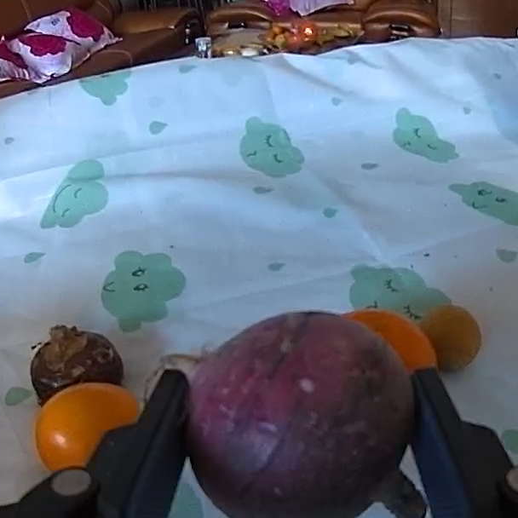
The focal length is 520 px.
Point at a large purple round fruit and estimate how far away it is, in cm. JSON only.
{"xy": [302, 425], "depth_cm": 8.8}
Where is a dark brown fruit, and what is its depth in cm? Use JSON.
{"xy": [76, 365], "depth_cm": 18.4}
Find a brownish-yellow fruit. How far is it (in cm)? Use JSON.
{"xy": [452, 337], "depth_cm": 19.6}
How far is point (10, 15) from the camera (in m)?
2.43
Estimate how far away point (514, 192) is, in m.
0.33
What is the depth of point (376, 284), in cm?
25.4
